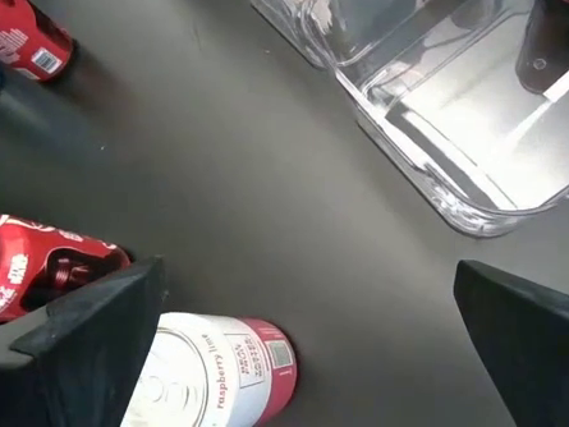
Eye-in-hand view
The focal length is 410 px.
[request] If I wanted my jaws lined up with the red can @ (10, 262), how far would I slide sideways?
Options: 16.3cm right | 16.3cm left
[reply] 16.3cm left
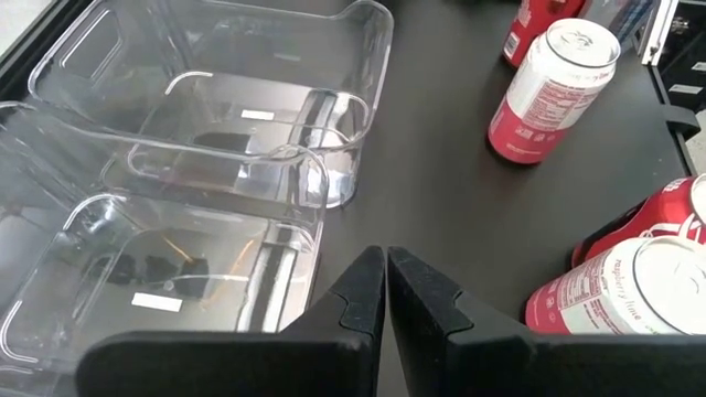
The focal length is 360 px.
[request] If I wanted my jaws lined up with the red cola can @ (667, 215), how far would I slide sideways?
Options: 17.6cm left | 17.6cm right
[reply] 17.6cm right
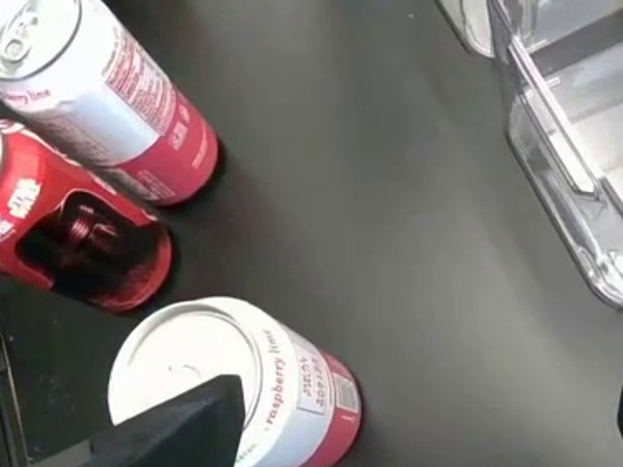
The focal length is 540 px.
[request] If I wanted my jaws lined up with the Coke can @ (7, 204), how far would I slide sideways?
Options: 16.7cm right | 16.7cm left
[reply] 16.7cm left
